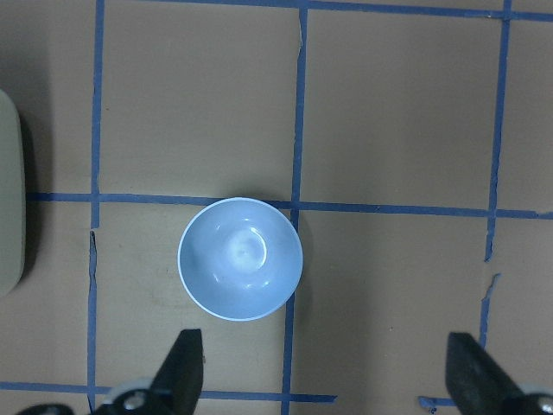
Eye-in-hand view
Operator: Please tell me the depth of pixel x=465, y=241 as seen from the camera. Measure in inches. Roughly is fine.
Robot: 19 inches
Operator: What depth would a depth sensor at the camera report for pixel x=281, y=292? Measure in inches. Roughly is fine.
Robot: 18 inches
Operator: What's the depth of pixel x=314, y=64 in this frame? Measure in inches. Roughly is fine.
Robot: 19 inches
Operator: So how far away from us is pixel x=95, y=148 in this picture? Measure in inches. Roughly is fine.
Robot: 19 inches
